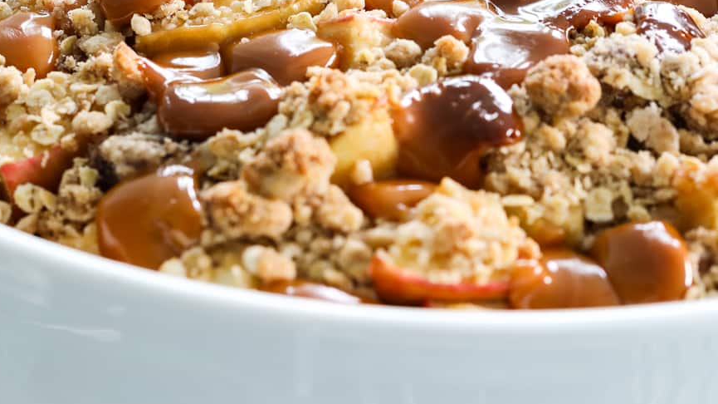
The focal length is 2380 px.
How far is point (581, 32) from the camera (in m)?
0.45
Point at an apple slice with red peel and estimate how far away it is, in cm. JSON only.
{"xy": [429, 285], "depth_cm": 40.1}
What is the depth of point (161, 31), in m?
0.45
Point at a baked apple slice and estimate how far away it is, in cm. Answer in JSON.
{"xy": [227, 27], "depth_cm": 45.0}
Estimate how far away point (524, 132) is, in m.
0.43
